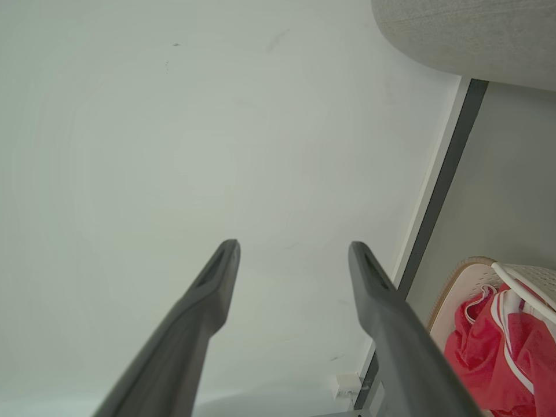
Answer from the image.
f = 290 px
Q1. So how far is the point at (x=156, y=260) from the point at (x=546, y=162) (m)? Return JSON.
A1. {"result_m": 0.804}

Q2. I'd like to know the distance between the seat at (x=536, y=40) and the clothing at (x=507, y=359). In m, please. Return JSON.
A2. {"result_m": 0.374}

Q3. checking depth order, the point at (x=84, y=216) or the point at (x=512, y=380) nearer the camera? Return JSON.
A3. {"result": "point at (x=512, y=380)"}

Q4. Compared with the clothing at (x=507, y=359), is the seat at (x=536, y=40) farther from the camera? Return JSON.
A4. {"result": false}

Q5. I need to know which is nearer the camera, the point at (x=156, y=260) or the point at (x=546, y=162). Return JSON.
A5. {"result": "point at (x=546, y=162)"}

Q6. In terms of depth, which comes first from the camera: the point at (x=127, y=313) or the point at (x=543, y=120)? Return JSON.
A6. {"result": "point at (x=543, y=120)"}

